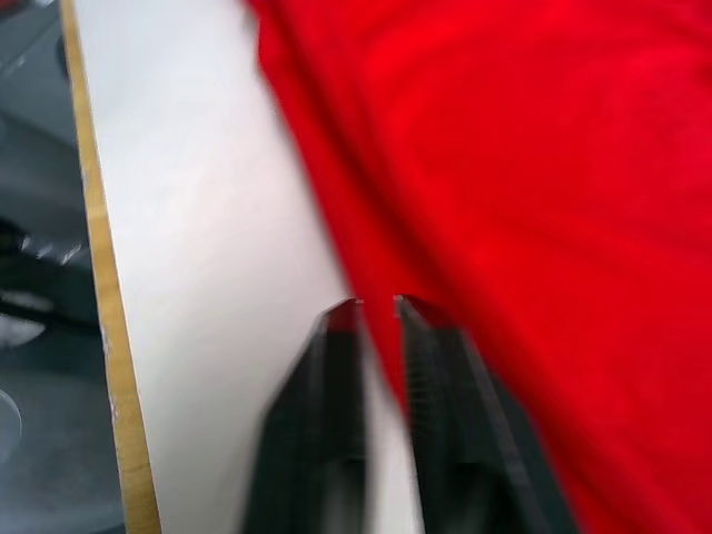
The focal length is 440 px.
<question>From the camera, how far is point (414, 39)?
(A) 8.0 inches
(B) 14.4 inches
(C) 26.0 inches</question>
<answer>A</answer>
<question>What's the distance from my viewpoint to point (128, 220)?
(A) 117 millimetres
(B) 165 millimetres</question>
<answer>B</answer>
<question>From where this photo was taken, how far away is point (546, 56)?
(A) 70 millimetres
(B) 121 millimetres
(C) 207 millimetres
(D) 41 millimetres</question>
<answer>C</answer>
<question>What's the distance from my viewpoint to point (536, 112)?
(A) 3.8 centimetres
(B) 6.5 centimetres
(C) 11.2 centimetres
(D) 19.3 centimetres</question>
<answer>D</answer>
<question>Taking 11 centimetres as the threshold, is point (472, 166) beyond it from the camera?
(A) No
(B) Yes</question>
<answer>B</answer>
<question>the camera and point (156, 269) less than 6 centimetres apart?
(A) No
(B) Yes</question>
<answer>A</answer>
